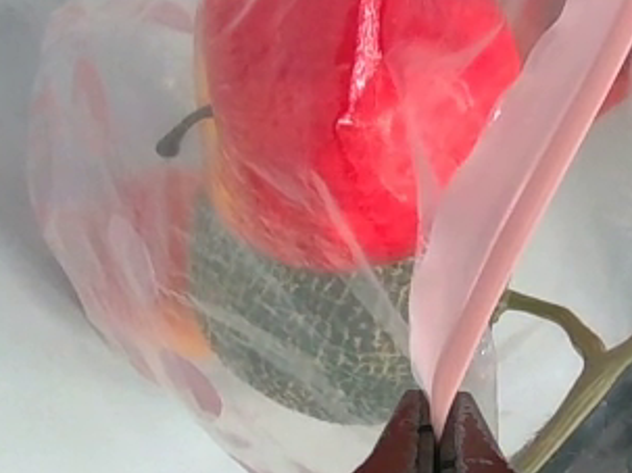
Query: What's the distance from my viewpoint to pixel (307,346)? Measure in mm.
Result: 243 millimeters from the camera.
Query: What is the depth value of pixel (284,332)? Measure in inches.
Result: 9.7 inches.
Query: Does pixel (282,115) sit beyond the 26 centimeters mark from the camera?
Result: No
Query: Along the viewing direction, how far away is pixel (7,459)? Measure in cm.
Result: The camera is 34.9 centimeters from pixel (7,459).
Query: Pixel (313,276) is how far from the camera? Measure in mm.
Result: Around 227 millimeters.
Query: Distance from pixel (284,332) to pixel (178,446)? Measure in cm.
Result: approx 16.6 centimeters
